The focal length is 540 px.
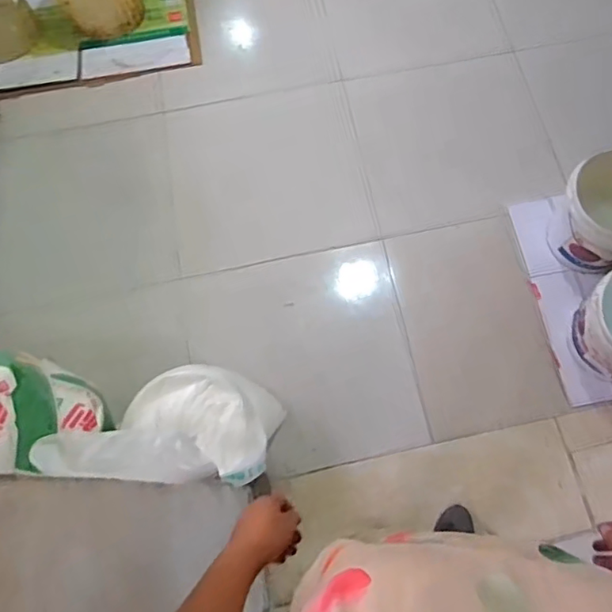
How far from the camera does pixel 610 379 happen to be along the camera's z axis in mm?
1396

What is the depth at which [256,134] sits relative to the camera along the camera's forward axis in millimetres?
1766

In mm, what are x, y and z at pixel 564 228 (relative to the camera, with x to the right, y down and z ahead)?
(768, -230, 1523)

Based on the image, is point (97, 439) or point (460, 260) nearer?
point (97, 439)

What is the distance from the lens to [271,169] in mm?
1722

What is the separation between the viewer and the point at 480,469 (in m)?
1.387

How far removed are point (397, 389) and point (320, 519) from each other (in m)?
0.386

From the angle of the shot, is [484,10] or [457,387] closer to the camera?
[457,387]

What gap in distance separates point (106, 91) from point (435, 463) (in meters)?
1.538

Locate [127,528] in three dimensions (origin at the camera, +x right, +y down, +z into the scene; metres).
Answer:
(-0.201, 0.254, 0.654)

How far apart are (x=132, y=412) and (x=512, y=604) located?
43.41 inches

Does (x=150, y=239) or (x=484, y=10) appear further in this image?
(x=484, y=10)

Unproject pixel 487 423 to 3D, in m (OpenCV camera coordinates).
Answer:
(0.490, 0.316, 1.425)

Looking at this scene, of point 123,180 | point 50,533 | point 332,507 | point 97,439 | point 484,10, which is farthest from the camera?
point 484,10

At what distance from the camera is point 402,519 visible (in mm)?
1373

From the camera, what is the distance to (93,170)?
67.74 inches

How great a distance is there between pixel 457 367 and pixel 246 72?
3.941 ft

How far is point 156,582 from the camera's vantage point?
704mm

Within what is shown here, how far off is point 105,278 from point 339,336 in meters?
0.713

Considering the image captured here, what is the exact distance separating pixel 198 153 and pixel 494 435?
1.231 metres

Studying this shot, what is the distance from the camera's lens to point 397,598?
0.994ft

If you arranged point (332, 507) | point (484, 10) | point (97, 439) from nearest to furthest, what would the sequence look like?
point (97, 439) < point (332, 507) < point (484, 10)

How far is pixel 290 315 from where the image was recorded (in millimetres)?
1504
